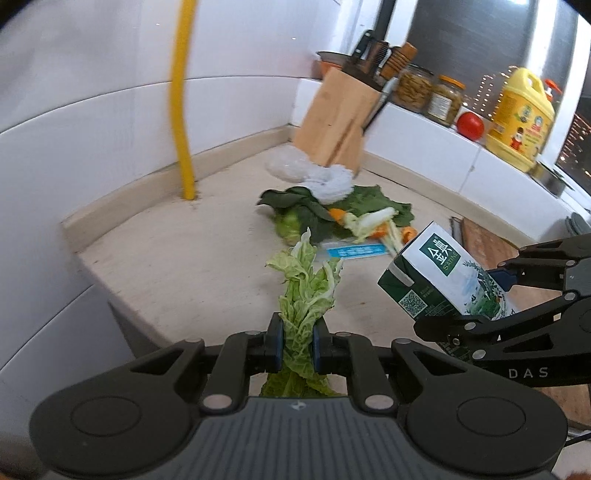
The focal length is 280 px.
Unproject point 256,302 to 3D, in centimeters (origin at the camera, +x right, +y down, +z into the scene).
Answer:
(-3.9, 4.5, 26.4)

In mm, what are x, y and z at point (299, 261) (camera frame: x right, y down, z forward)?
(2, 4, 188)

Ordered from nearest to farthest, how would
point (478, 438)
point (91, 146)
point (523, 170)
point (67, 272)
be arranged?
point (478, 438) < point (91, 146) < point (67, 272) < point (523, 170)

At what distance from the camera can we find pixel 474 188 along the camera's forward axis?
0.52m

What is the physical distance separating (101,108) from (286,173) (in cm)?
30.7

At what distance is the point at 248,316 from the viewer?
250mm

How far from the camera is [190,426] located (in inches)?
1.90

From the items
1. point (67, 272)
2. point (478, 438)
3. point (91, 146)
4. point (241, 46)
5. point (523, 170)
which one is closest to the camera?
point (478, 438)

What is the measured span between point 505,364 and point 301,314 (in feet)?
0.37

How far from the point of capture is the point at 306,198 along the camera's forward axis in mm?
325

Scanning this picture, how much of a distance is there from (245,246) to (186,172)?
0.14 meters

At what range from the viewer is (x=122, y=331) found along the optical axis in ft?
1.29

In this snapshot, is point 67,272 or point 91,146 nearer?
point 91,146

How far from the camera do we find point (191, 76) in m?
0.30

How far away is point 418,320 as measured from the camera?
0.577 feet

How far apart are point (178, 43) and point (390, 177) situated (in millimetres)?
504

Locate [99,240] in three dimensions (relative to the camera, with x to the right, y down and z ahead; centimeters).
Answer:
(-24.1, -1.9, 27.3)

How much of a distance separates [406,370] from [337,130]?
19.90 inches

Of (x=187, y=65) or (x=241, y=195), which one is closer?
(x=187, y=65)

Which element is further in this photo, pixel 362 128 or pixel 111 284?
pixel 362 128

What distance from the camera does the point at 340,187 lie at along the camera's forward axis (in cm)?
36.2

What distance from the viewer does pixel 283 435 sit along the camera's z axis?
0.155 ft

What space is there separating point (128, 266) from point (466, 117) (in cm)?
67.0
